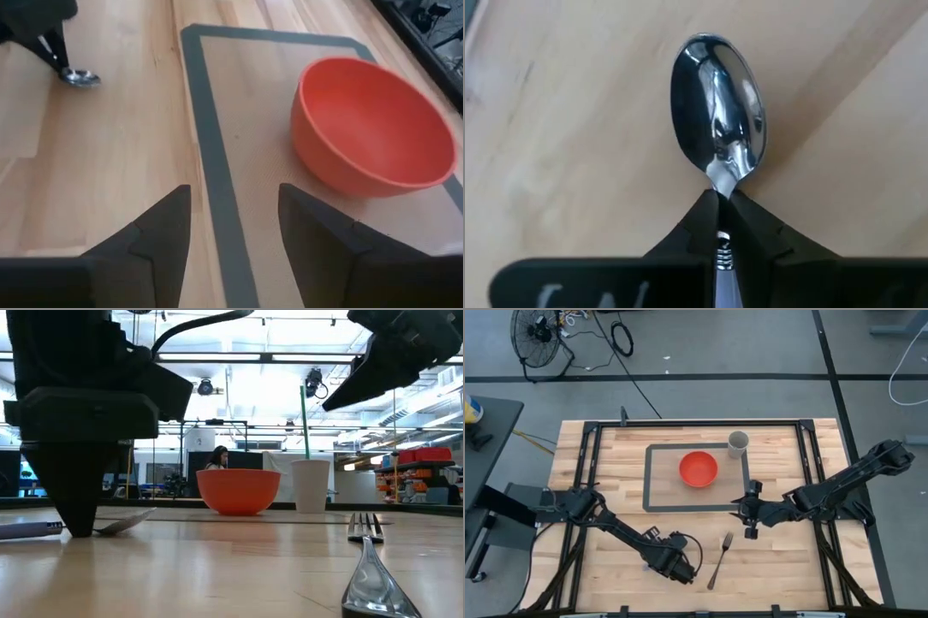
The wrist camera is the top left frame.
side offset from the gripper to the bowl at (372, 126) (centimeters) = right by 16.8
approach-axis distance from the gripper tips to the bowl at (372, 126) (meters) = 0.217
